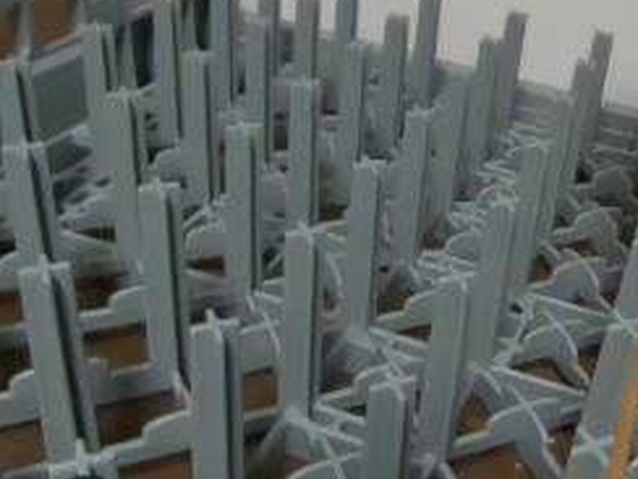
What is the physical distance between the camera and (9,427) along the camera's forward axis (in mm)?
329

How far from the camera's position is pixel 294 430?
313 millimetres

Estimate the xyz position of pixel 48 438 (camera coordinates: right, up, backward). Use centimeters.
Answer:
(-8.3, -6.3, -29.2)

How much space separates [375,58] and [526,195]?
0.674 ft

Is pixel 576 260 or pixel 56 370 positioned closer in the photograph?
pixel 56 370

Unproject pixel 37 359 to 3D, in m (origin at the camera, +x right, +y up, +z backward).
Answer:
(-0.081, -0.035, -0.274)

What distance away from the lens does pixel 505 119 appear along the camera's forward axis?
513 mm

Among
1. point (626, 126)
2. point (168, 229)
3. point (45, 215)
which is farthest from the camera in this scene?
point (626, 126)

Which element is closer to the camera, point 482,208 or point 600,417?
point 600,417

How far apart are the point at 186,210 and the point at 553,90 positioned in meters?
0.263

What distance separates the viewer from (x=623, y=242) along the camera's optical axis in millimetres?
421

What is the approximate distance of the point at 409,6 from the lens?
0.622 meters

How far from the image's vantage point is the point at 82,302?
0.385 meters

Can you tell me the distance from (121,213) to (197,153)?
0.067 metres

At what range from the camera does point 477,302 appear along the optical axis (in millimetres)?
324

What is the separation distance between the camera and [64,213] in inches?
16.89

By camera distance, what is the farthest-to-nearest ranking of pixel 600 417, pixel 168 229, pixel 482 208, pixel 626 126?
1. pixel 626 126
2. pixel 482 208
3. pixel 168 229
4. pixel 600 417

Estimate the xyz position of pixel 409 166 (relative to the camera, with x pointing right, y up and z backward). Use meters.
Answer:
(0.042, 0.033, -0.386)

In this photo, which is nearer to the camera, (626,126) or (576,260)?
(576,260)

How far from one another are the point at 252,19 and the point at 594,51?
230mm

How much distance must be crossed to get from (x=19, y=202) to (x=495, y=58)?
0.262 metres

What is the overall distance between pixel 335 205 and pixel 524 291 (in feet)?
0.385

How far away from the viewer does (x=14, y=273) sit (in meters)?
0.389
